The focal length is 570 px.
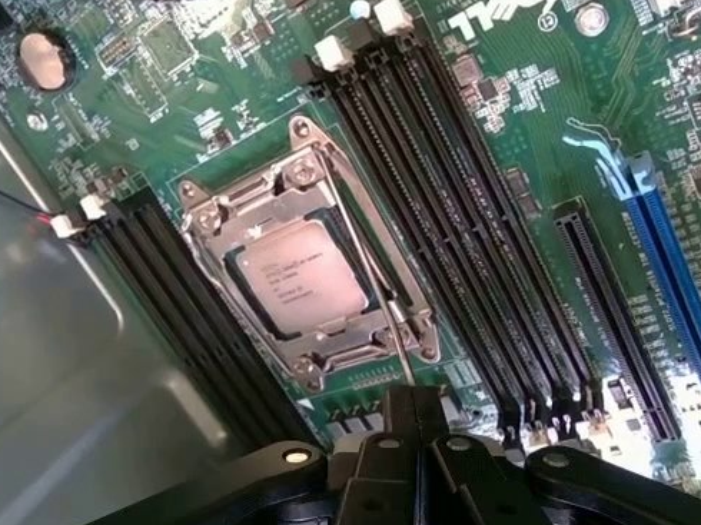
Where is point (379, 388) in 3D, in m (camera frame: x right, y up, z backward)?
(0.012, -0.052, -0.233)

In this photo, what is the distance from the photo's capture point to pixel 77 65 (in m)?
0.210

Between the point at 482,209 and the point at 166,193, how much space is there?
0.124 m

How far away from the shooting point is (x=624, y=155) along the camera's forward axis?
161 mm

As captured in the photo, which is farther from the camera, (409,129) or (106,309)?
(106,309)

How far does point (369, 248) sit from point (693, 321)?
0.105 metres

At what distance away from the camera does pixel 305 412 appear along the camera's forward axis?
0.254m

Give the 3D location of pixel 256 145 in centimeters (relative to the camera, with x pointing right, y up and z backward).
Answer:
(-3.3, 4.2, -20.0)

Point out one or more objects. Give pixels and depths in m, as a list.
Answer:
- case (13,371): 0.210 m
- round coin battery (43,57): 0.207 m
- cpu (299,273): 0.209 m

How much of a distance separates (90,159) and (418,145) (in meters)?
0.137

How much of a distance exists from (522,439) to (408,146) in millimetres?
113

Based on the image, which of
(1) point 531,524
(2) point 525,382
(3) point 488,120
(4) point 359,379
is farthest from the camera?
(4) point 359,379

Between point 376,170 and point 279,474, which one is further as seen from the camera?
point 376,170

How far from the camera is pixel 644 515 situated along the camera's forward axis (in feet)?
0.278

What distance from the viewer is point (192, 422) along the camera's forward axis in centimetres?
27.3

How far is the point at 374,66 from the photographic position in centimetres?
15.9

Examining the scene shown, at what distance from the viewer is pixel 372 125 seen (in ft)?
0.593

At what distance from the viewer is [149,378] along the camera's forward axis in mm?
259
